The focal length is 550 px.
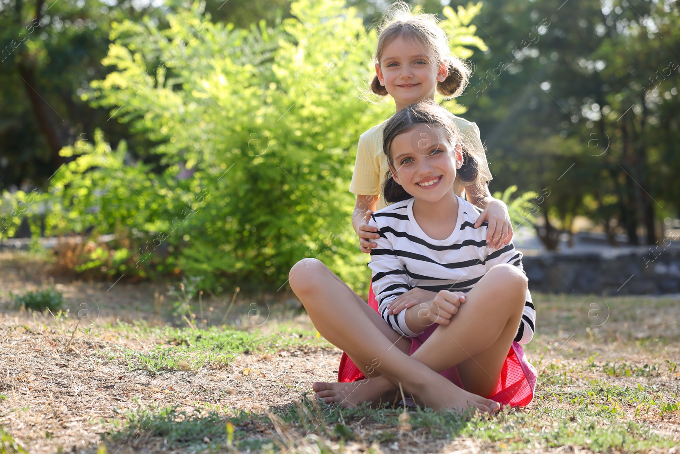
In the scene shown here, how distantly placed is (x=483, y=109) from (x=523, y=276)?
1205 cm

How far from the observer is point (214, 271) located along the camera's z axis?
547cm

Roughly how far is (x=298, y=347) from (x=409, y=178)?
5.33ft

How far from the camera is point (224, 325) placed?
3680mm

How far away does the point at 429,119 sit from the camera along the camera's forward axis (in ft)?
7.47

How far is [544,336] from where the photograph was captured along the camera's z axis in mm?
4477

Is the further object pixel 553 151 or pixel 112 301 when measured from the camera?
pixel 553 151

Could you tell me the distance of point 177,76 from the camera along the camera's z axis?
35.4 feet

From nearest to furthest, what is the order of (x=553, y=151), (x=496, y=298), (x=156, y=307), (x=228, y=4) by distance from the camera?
(x=496, y=298) → (x=156, y=307) → (x=228, y=4) → (x=553, y=151)

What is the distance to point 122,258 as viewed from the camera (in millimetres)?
5789

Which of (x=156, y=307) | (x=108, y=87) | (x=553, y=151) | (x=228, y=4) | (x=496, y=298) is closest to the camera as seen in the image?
(x=496, y=298)

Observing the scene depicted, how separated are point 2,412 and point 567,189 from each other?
15.7 m

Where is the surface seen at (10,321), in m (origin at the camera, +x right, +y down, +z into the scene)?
(-2.09, 0.60, 3.50)

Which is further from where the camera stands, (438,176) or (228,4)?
(228,4)

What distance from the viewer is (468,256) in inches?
87.8

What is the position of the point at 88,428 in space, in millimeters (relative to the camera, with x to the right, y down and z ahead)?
(-900, 720, 1978)

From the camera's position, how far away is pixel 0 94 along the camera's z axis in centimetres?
1262

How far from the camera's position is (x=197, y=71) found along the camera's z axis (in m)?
6.14

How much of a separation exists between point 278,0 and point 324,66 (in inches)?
361

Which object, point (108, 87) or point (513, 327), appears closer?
point (513, 327)

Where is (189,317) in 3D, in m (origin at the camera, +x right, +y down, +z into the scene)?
(-1.20, 0.72, 4.40)

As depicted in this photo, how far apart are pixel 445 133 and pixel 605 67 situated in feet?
42.5

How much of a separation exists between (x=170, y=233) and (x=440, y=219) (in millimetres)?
3934
